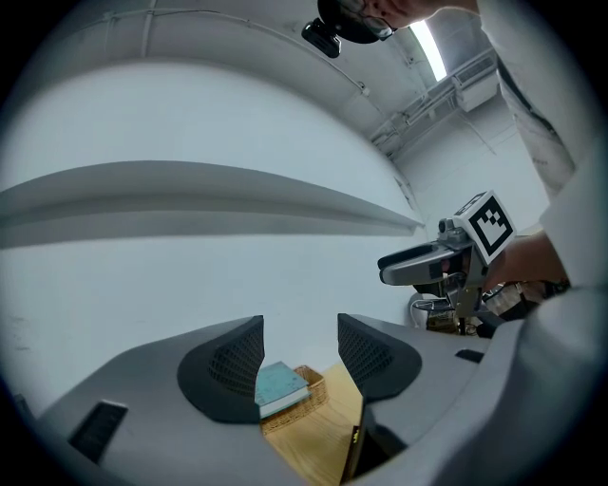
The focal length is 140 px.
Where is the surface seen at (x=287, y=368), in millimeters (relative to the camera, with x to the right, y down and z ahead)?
(-52, 364, 346)

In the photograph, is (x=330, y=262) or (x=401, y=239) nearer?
(x=330, y=262)

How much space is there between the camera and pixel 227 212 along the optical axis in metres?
0.479

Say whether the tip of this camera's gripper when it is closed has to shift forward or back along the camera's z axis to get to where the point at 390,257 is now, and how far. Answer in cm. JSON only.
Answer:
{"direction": "forward", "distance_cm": 12.7}

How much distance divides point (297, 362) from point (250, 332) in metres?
0.509

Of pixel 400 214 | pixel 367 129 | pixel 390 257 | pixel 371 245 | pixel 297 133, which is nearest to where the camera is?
pixel 390 257

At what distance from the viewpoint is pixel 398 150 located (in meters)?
2.239

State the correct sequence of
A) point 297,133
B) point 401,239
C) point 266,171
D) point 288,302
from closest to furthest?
point 266,171
point 288,302
point 297,133
point 401,239

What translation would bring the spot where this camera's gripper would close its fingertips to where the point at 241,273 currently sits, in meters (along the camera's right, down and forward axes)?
(-0.214, 0.038, 0.333)

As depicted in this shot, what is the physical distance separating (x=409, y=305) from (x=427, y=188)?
2252 mm

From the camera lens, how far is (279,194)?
561mm

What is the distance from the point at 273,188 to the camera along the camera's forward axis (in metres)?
0.516

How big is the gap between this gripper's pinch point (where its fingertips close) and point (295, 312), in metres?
0.437

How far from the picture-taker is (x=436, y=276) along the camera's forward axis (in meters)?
0.128

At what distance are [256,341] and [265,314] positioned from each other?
0.406 metres

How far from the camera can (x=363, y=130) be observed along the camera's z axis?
1.785m

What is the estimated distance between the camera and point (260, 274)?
1.568 ft

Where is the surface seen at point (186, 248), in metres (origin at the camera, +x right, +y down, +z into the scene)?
(-0.362, 0.007, 0.368)

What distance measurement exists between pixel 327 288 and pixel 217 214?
530 mm

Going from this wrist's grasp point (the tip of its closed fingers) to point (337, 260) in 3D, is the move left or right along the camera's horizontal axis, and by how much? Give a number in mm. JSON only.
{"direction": "right", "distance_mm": 158}

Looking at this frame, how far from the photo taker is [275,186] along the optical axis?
0.511 meters

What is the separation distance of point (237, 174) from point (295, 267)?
39.5 centimetres

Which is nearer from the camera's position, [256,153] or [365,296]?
[256,153]

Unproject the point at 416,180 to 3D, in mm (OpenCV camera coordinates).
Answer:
(2097, -1227, 2167)

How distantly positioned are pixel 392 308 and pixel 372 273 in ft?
1.074

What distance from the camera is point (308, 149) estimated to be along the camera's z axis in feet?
2.147
